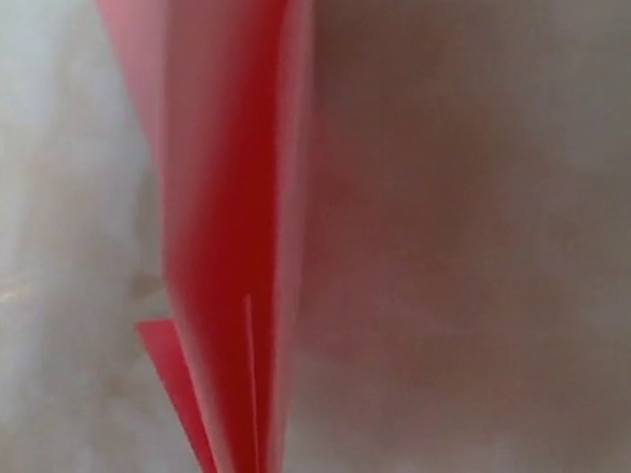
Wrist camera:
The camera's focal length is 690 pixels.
Is the spot at pixel 97,319 nearer the camera than the spot at pixel 588,16, or is it the reverse? Tell me briefly.
Answer: Going with the spot at pixel 588,16.
Does the spot at pixel 304,193 appear closer to the camera than the spot at pixel 626,260 in this picture? (yes/no)
Answer: No.
How far into the scene is the spot at pixel 300,472, counting from the camera? Tell me briefly.
Answer: Maybe 156 millimeters.
I'd like to know the distance between the spot at pixel 304,193 and the spot at pixel 626,260. Tell me briefly.
Answer: The distance is about 60 millimeters.
